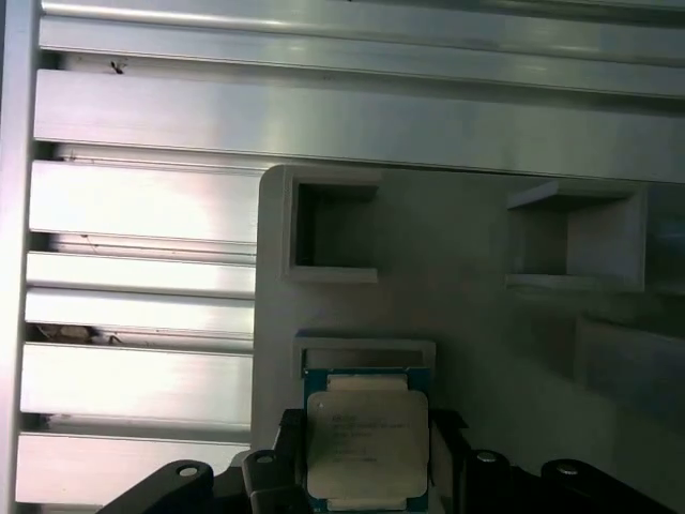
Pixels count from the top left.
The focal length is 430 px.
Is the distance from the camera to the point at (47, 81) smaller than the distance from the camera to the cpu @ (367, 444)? Nope.
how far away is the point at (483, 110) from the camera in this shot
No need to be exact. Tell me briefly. Estimated at 19 cm.
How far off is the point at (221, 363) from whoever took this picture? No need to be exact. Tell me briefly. That's 19 cm.
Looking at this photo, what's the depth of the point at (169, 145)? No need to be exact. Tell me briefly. I'd estimate 18 cm.
